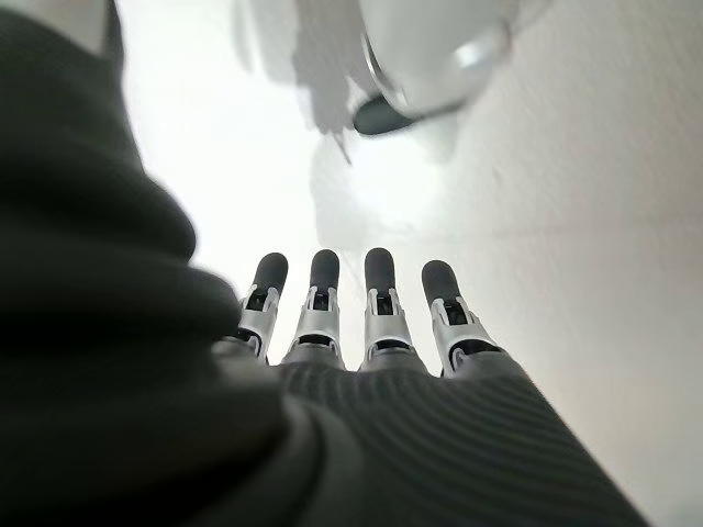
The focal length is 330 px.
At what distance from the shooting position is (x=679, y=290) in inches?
21.90

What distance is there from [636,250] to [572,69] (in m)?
0.32

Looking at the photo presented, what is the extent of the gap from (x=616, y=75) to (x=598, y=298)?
0.36m

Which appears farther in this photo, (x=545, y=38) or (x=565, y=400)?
(x=565, y=400)

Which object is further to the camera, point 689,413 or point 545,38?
point 689,413

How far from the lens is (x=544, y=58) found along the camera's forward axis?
460 mm

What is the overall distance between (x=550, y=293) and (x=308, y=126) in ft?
1.69

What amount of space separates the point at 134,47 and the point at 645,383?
43.32 inches

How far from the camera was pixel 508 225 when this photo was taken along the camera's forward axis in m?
0.55

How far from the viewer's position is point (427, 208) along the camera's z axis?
55.6 centimetres

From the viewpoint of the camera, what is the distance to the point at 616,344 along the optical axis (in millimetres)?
608

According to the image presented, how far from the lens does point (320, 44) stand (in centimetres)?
48.7

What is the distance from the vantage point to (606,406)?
2.170ft

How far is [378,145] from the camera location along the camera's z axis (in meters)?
0.53

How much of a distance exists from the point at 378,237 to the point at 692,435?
2.650 feet

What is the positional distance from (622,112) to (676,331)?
1.371ft

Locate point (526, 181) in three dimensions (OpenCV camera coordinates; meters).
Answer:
(0.325, -0.136, 0.523)

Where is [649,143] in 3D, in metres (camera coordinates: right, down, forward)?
(0.489, -0.185, 0.480)

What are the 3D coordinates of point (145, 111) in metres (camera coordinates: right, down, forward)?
(-0.298, -0.261, 0.549)

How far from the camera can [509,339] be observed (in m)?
0.63

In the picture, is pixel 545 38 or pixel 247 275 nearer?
pixel 545 38
